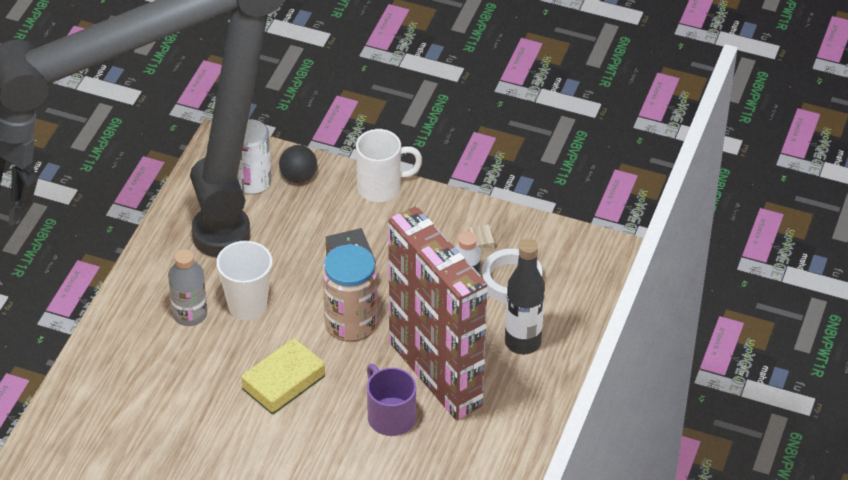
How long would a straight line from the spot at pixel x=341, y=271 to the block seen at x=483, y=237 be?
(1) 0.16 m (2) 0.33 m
(2) 0.33 m
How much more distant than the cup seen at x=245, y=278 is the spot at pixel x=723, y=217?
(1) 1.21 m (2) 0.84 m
(1) 1.21 m
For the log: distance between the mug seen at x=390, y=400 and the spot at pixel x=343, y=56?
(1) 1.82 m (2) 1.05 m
(1) 1.82 m
